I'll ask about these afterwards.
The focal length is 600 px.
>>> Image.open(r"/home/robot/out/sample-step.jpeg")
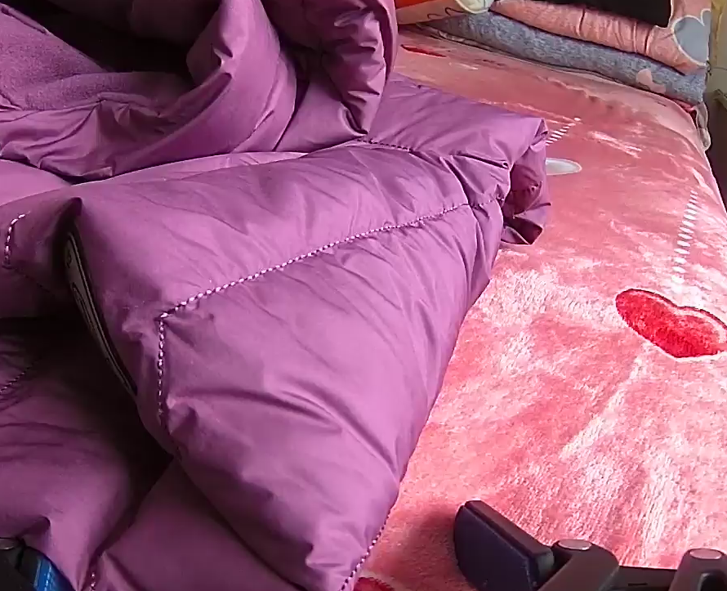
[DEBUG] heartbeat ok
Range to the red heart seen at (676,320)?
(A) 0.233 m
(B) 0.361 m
(A) 0.233 m
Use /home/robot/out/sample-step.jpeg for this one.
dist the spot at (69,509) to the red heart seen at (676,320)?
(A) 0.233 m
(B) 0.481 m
(A) 0.233 m
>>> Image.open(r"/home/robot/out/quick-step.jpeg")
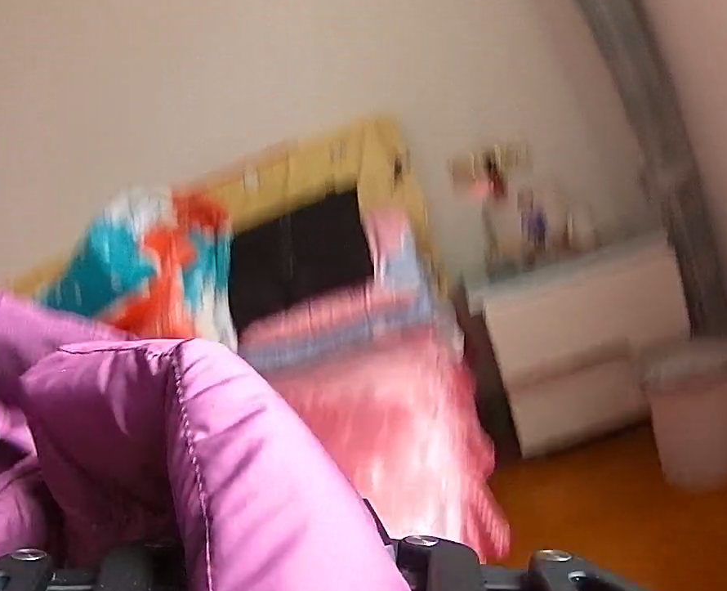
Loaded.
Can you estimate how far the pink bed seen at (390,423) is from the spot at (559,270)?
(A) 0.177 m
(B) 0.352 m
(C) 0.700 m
(C) 0.700 m
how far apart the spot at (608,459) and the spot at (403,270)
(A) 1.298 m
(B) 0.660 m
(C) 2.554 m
(B) 0.660 m
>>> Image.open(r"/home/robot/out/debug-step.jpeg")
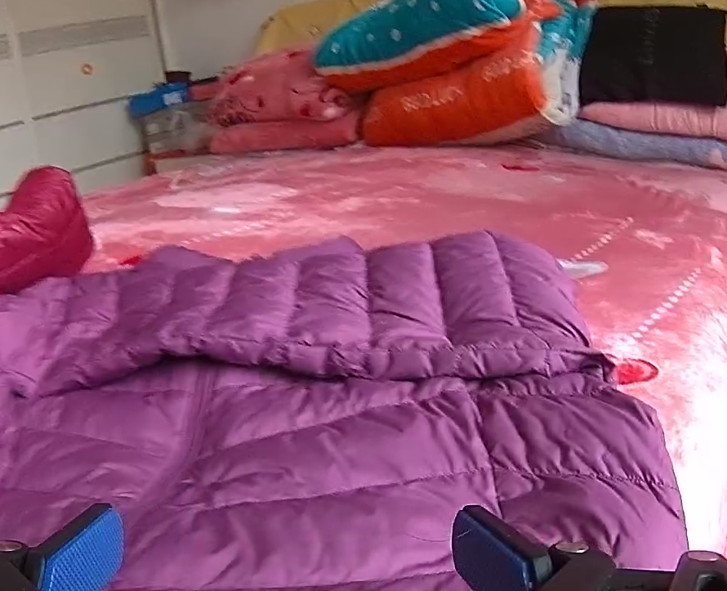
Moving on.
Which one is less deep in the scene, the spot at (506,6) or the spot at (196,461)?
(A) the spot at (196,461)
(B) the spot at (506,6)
(A) the spot at (196,461)
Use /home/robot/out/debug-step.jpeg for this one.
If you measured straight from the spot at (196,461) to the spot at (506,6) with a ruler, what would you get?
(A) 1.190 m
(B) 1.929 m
(A) 1.190 m
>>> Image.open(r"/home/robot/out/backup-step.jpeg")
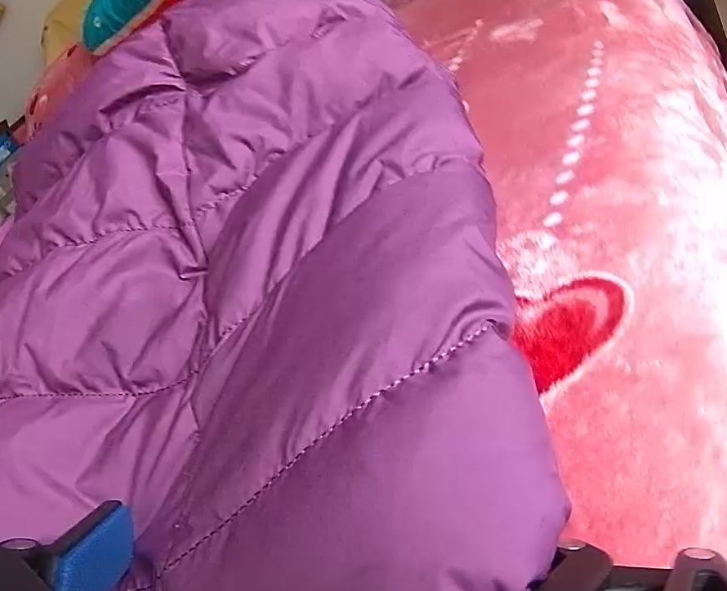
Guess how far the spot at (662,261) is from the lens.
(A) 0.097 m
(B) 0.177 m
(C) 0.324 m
(B) 0.177 m
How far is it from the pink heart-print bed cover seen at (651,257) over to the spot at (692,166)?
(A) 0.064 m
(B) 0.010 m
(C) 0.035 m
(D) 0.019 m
(A) 0.064 m
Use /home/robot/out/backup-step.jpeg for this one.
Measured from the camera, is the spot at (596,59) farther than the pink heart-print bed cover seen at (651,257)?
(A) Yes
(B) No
(A) Yes
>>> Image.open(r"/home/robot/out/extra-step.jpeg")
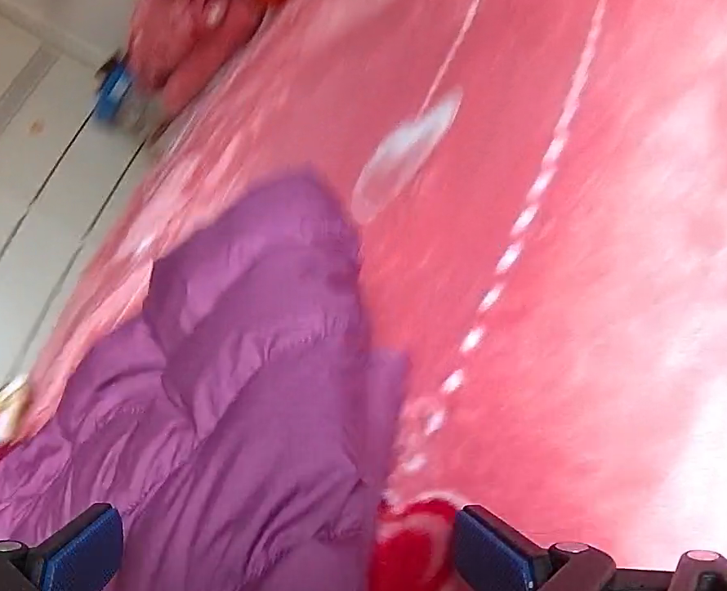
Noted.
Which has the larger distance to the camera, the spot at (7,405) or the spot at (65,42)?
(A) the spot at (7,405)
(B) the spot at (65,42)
(B) the spot at (65,42)
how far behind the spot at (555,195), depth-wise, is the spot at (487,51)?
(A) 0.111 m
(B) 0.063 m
(A) 0.111 m
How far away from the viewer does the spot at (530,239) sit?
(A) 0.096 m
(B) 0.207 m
(B) 0.207 m
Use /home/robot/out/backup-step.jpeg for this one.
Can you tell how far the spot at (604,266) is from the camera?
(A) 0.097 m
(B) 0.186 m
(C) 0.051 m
(B) 0.186 m
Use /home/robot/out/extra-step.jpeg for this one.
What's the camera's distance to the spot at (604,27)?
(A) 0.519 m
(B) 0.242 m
(B) 0.242 m
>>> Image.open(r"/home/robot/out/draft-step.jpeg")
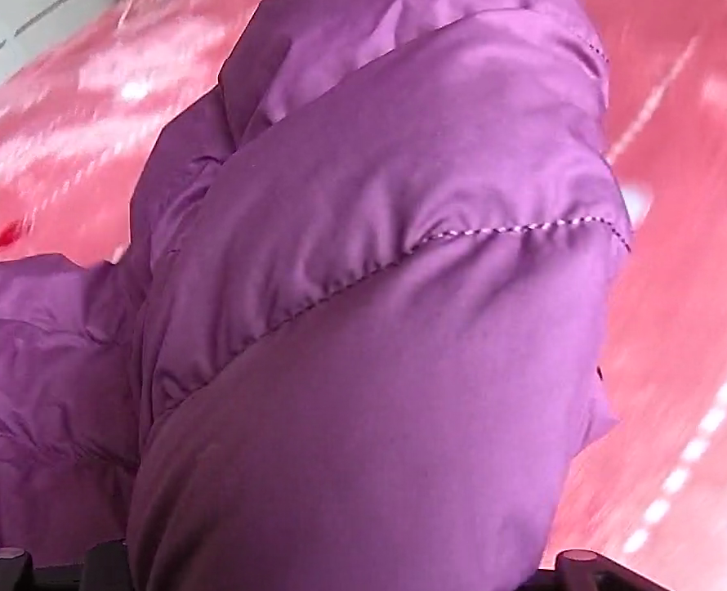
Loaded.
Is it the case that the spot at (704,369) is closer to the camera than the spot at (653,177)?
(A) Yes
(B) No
(A) Yes
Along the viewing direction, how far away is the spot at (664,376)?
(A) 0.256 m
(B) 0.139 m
(A) 0.256 m
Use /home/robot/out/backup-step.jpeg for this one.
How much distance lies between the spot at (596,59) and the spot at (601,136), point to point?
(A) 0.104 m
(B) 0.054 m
(A) 0.104 m
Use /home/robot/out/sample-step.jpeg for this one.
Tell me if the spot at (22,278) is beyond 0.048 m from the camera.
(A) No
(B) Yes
(B) Yes
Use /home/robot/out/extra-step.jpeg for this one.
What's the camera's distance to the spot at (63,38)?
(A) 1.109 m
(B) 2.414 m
(B) 2.414 m
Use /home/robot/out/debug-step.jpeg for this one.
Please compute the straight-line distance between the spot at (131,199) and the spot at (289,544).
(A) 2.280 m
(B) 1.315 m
(B) 1.315 m
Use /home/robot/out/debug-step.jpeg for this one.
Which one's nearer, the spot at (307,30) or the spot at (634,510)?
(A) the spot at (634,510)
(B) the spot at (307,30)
(A) the spot at (634,510)
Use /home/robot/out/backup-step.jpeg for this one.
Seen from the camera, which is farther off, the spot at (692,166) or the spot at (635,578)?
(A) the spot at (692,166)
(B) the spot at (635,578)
(A) the spot at (692,166)
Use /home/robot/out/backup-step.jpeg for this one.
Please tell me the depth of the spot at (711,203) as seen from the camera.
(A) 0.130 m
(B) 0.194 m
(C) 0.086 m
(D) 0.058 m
(B) 0.194 m
